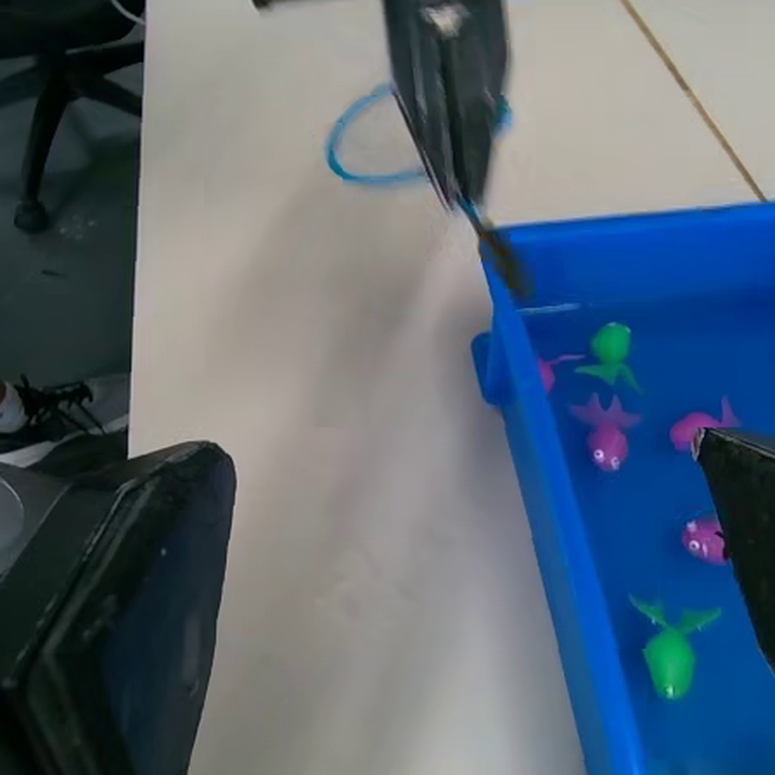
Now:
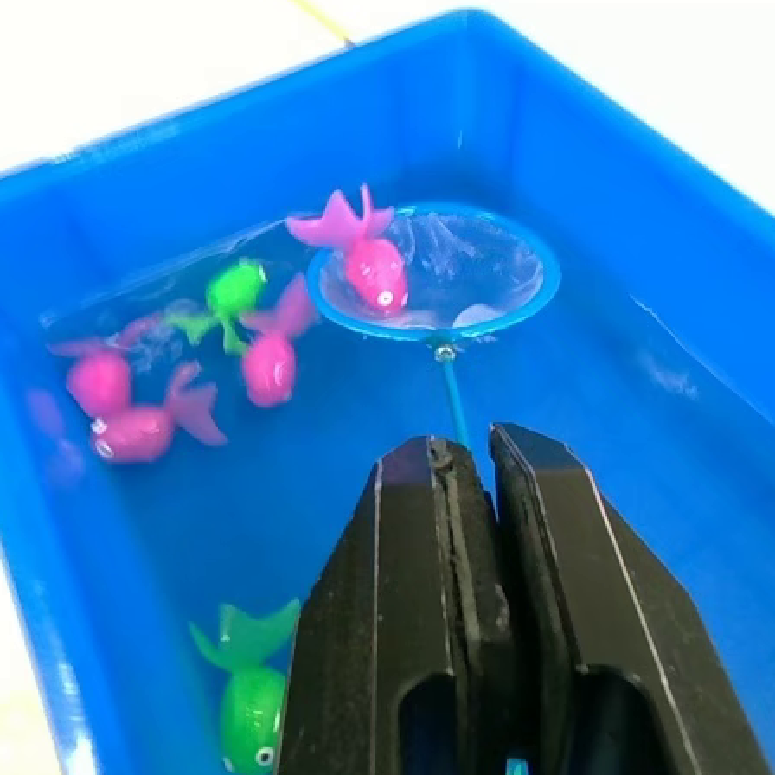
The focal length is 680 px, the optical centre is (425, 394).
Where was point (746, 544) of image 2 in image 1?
out of view
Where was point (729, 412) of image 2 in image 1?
out of view
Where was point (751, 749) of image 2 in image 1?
on the gripper
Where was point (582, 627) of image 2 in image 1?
on the gripper
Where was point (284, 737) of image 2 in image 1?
on the gripper
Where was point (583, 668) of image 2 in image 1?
on the gripper
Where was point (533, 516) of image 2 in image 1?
on the gripper
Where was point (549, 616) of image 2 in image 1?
on the gripper
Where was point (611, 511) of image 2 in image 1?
on the gripper
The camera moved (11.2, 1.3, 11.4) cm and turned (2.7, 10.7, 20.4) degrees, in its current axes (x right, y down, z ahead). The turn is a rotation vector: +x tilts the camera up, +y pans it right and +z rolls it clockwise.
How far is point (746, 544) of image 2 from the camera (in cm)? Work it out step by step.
Match in image 1: out of view, so can't triangulate
Estimated depth ≈ 17.8 cm
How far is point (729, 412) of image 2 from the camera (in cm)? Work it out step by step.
Match in image 1: out of view, so can't triangulate
Estimated depth ≈ 20.0 cm
